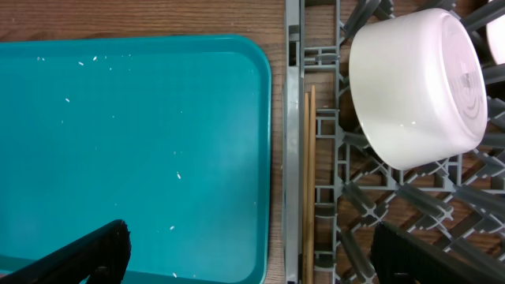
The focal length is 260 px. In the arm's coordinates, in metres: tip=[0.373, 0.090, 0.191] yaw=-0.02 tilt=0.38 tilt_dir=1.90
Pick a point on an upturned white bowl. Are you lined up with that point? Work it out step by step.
Upturned white bowl: pixel (417, 87)
Where the gripper would land: (274, 160)
Offset right in the image: about 0.090 m
Offset up in the image: about 0.063 m
Image right, in the arm's axes = (cos(yaw), sin(yaw)) = (cos(-0.02), sin(-0.02)) = (1.000, -0.020)
Image up, in the arm's axes = (-sin(yaw), cos(yaw)) = (0.020, 1.000)
Move = offset right * image right + offset up * image up = 0.090 * (1.000, -0.020) + 0.063 * (0.020, 1.000) = (0.091, 0.061) m
Goal = tip + move = (0.373, 0.090) + (0.091, 0.061) = (0.464, 0.151) m
Distance to move = sqrt(0.091^2 + 0.061^2) = 0.110 m
Lined up (within 0.02 m)? 0.110 >= 0.02, so no
